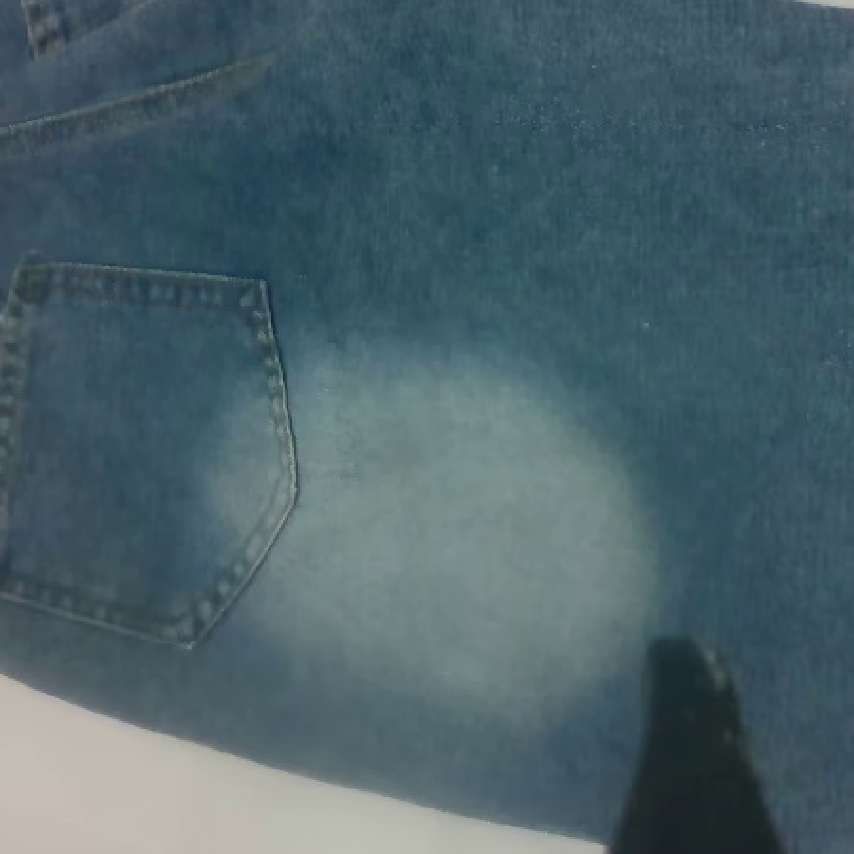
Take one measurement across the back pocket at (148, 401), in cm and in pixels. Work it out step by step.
Physical size: about 12.4 cm
Opposite edges: (113, 631), (169, 273)
Apparent size = sqrt((169 - 113)^2 + (631 - 273)^2) = 362 px
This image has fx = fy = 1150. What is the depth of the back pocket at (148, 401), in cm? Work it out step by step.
Depth = focal length * physical size / apparent size = 1150 * 12.4 / 362 = 39.4 cm
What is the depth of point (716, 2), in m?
0.321
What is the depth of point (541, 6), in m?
0.338
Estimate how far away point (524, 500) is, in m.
0.331
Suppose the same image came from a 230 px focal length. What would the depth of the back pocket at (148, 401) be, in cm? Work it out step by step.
Depth = focal length * physical size / apparent size = 230 * 12.4 / 362 = 7.9 cm
